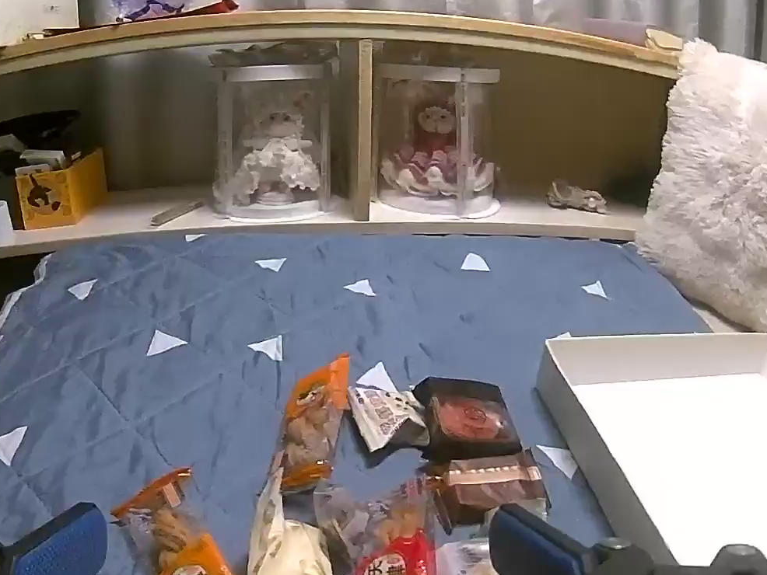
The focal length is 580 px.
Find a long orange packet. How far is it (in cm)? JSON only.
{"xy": [312, 428], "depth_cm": 42.3}
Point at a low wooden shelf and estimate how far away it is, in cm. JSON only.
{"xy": [299, 24], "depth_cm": 61.5}
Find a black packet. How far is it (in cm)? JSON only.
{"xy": [467, 417], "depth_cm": 43.7}
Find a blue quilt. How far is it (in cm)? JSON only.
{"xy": [143, 367], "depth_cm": 51.0}
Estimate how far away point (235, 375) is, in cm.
50.7
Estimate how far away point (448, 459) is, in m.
0.423
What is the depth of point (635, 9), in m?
0.829
